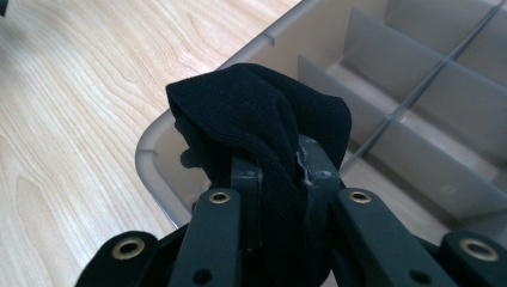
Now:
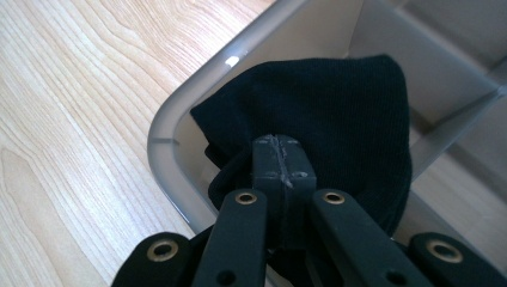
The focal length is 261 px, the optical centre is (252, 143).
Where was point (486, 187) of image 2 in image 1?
[407, 196]
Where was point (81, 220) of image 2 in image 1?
[79, 235]
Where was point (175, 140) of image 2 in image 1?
[154, 151]
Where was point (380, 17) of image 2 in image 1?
[310, 70]
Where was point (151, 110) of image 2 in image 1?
hidden
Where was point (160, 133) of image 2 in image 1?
[145, 146]
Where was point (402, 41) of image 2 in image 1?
[326, 86]
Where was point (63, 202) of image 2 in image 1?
[65, 220]
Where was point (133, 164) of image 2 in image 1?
[126, 187]
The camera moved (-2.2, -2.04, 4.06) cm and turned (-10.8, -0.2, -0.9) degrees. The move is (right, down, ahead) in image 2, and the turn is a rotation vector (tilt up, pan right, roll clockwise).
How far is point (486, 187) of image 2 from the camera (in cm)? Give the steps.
Same point in image 1: (407, 196)
Lens distortion: small
Without the rotation = (407, 196) rotated by (10.8, 0.2, 0.9) degrees = (405, 149)
Shift in x = 405 - 486 = -81 px
Pixels from centre = 405 - 252 = 153 px
Depth = (focal length * move right - pixels from centre * move ahead) / shift = (261 * (-2.2) - 153 * 4.06) / (-81) = (-574.2 - 621.18) / (-81) = -1195.38 / (-81) = 14.8 cm
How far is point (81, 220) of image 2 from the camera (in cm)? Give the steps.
Same point in image 1: (79, 235)
Lens distortion: small
Without the rotation = (79, 235) rotated by (10.8, 0.2, 0.9) degrees = (87, 180)
Shift in y = 180 - 220 = -40 px
Pixels from centre = 180 - 143 = 37 px
Depth = (focal length * move down - pixels from centre * move ahead) / shift = (261 * (-2.04) - 37 * 4.06) / (-40) = (-532.44 - 150.22) / (-40) = -682.66 / (-40) = 17.1 cm
